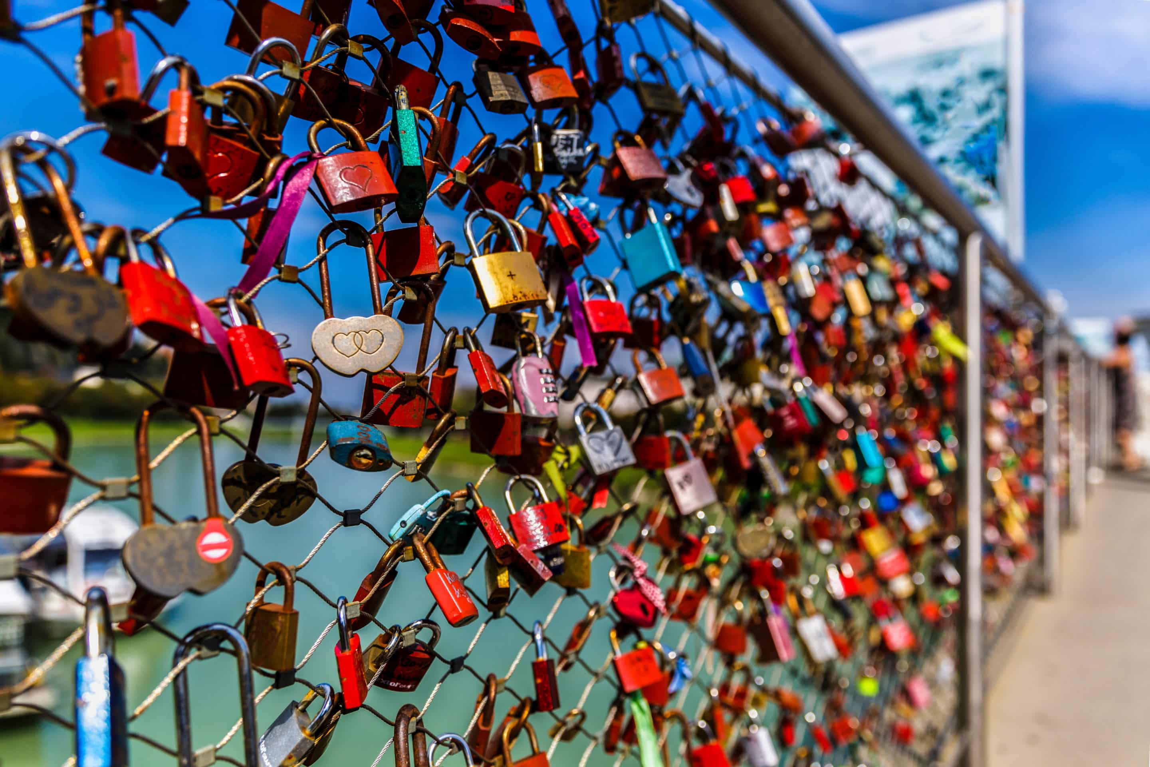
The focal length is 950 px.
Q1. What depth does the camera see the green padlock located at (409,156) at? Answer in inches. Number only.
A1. 19.8

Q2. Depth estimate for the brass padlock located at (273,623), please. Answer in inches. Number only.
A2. 18.6

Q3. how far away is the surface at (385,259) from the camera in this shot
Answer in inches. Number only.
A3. 21.0

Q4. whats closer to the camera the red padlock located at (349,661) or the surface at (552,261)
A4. red padlock located at (349,661)

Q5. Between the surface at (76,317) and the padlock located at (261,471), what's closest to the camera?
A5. surface at (76,317)

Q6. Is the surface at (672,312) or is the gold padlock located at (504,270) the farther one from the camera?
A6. surface at (672,312)

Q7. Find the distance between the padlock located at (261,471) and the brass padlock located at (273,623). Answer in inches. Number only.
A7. 3.0

